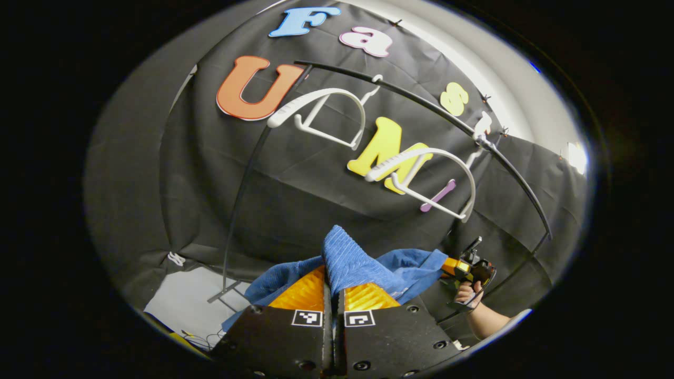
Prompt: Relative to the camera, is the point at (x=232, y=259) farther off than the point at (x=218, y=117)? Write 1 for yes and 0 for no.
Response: 1

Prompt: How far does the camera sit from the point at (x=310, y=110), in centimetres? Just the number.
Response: 49.7

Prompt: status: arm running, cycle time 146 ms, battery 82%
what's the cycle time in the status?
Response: 146 ms

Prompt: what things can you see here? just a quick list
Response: gripper, blue fabric, white hangers, black rack, colorful letters, a hand

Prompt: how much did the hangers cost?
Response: can't tell from a photo

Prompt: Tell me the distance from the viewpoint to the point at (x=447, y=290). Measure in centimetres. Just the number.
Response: 90.9

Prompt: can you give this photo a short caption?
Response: robot gripper at a clothing rack

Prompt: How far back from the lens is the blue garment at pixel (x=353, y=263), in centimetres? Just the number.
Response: 12.2

